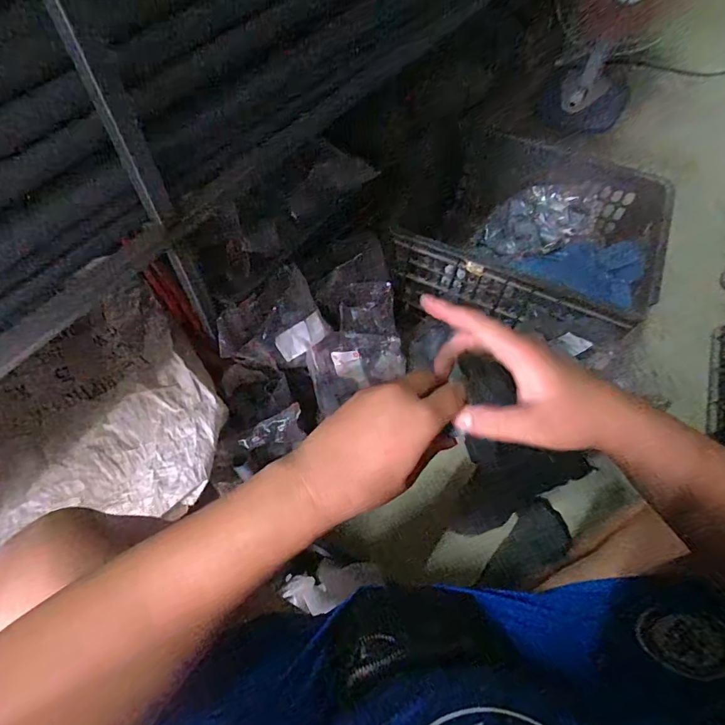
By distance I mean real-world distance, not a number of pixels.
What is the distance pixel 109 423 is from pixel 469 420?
56.7cm

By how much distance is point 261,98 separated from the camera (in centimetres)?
66.9

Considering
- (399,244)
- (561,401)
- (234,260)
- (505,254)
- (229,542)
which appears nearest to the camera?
(229,542)

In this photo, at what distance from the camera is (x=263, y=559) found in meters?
0.272

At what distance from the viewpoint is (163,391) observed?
692 millimetres

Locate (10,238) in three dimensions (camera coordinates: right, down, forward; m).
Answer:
(-0.368, -0.130, 0.474)

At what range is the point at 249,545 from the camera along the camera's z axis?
0.271 meters

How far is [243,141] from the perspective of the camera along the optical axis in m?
0.681

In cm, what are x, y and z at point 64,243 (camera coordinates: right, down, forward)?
(-33.8, -13.5, 51.4)

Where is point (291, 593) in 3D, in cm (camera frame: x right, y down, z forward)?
(-9.3, 30.6, 60.0)

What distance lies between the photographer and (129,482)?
0.621 metres

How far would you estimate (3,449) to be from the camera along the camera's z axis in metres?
0.646

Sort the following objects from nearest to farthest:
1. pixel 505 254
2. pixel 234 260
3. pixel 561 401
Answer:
pixel 561 401, pixel 234 260, pixel 505 254

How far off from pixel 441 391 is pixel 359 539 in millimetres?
481

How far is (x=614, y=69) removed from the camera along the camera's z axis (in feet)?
5.009

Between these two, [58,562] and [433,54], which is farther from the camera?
[433,54]

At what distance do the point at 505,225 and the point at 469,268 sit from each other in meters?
0.268

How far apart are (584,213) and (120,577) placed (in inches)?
41.17

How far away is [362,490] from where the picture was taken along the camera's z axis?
29.4 cm

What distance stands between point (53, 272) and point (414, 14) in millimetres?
689

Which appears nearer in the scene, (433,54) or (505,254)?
(433,54)

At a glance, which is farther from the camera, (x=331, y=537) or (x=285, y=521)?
(x=331, y=537)

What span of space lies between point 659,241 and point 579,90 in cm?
102.6
